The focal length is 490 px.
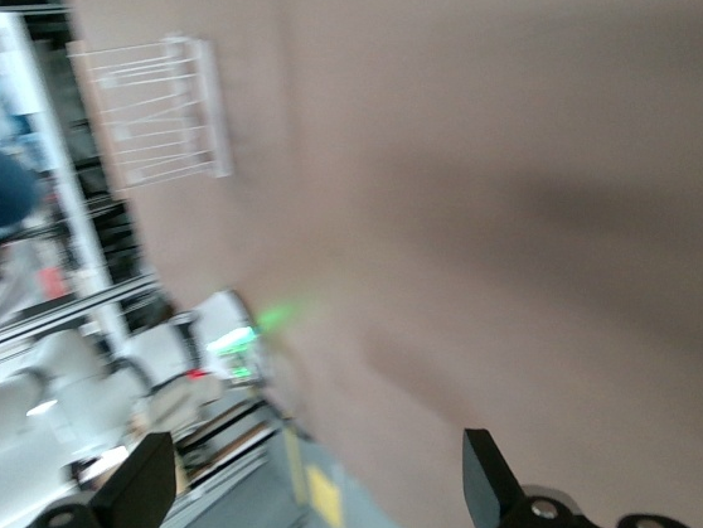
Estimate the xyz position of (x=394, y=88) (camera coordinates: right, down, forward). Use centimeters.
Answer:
(4.6, -18.6, 51.5)

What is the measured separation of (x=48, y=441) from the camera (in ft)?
2.754

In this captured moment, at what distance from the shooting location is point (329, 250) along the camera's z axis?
0.734 meters

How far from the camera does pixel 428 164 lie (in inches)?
20.31

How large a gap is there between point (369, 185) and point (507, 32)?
253 mm

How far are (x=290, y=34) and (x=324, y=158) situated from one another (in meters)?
0.162

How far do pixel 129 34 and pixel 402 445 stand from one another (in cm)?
102.5

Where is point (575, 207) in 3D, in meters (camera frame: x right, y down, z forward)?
(0.187, -0.048, 0.406)

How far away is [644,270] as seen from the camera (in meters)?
0.379

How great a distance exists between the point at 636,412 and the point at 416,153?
325 mm

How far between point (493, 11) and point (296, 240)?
0.482 meters

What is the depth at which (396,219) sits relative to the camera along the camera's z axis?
1.938 ft

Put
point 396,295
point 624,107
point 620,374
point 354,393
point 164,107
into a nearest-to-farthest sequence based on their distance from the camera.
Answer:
1. point 624,107
2. point 620,374
3. point 396,295
4. point 354,393
5. point 164,107

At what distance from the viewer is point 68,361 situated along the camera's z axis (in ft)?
2.917

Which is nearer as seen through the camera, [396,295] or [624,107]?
[624,107]

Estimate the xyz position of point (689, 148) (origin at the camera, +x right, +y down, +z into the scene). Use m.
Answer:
(0.230, -0.079, 0.328)

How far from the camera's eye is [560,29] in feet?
1.195

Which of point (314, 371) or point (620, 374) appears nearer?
point (620, 374)

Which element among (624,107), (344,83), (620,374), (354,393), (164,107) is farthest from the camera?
(164,107)

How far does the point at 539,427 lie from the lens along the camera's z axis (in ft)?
1.731

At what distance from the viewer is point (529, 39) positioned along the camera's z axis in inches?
15.16

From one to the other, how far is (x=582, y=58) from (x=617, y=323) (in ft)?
0.714
